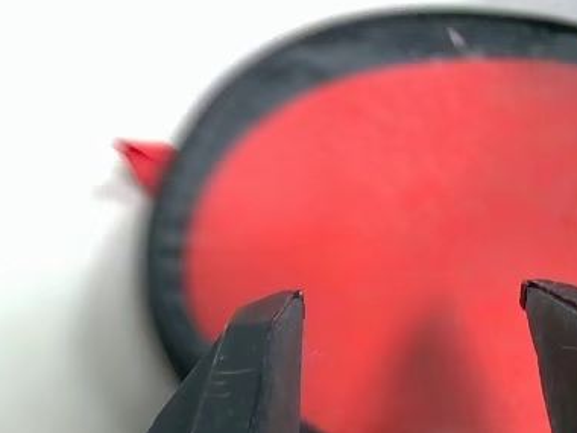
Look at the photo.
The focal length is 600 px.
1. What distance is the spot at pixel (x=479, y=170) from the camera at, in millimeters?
161 mm.
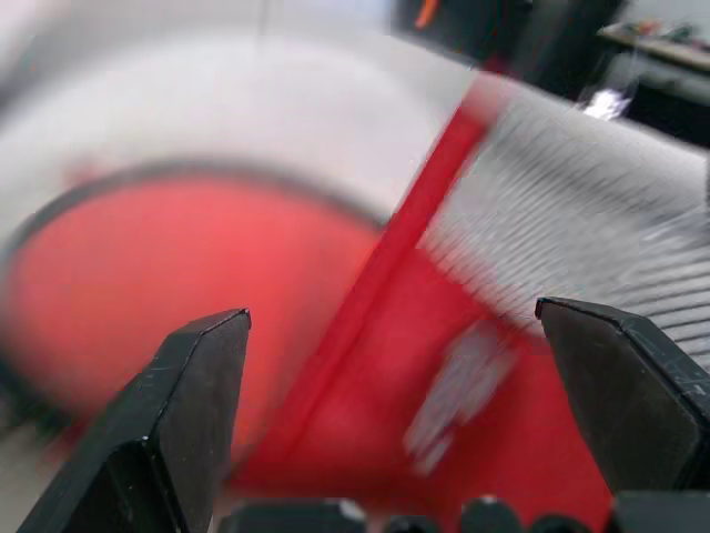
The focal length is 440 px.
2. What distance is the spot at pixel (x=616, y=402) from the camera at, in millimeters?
77 mm.
